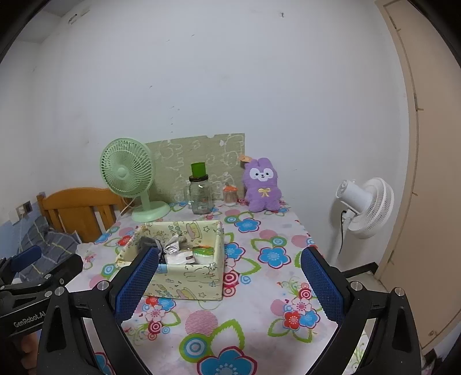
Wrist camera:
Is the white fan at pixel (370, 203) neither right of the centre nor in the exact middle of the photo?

no

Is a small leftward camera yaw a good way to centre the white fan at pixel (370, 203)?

no

